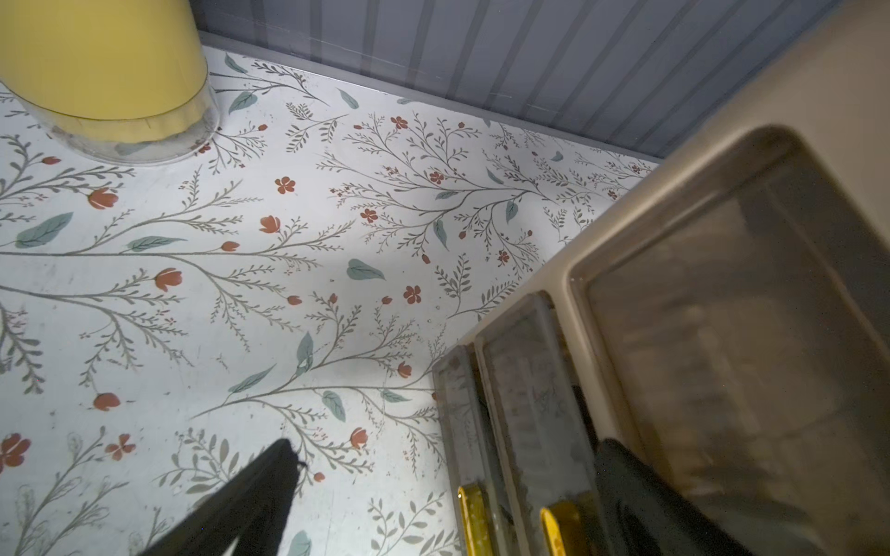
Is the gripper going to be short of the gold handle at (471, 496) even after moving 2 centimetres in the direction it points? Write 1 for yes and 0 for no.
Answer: 1
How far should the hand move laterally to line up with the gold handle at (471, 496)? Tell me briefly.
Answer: Best guess: 1.4 centimetres right.
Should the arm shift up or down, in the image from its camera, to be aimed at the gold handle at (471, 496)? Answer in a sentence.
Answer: The answer is down.
